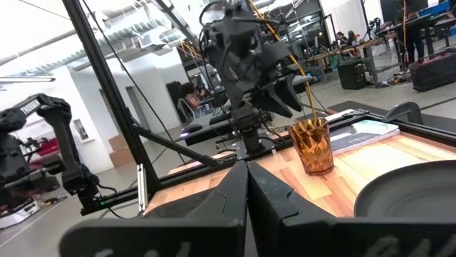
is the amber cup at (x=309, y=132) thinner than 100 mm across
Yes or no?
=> Yes.
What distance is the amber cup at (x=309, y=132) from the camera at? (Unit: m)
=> 0.493
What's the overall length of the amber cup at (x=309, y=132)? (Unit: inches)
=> 4.9
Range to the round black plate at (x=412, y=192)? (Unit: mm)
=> 356
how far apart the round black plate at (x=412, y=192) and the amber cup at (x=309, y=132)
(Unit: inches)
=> 7.9
